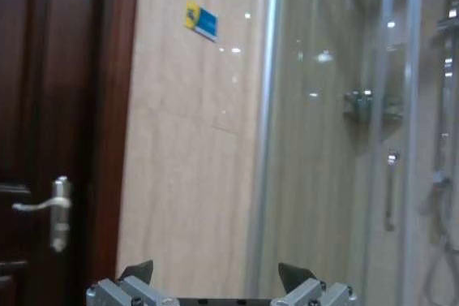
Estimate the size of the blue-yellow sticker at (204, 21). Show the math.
True size ≈ 10.5 cm
Opposite edges: (186, 12), (216, 28)
Size in the image = √((216 − 186)² + (28 − 12)²) = 34 px
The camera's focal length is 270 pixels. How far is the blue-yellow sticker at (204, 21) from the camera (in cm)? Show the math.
Distance = focal length × true size ÷ size in the image = 270 × 10.5 ÷ 34 = 83.4 cm
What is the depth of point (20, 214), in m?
0.642
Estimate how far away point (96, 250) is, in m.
0.632
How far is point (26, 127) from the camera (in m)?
0.644
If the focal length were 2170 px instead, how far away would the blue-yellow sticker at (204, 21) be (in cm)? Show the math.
Distance = focal length × true size ÷ size in the image = 2170 × 10.5 ÷ 34 = 670.1 cm
